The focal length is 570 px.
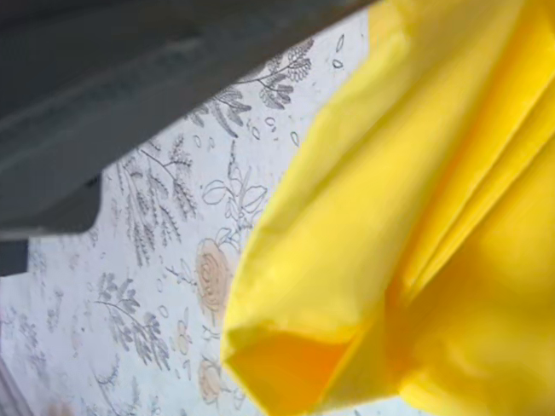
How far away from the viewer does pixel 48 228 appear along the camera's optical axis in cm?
10.3

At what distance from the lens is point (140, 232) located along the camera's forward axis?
309 mm

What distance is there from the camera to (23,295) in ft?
1.835

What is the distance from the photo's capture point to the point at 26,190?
0.080 m

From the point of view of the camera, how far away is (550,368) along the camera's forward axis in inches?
3.74

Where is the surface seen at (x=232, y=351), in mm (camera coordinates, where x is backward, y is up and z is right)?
(-112, -24, -6)

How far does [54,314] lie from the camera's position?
1.526 ft

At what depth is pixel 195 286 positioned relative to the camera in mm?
255

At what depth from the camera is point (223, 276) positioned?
9.15 inches

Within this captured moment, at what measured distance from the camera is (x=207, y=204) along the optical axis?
0.790 ft
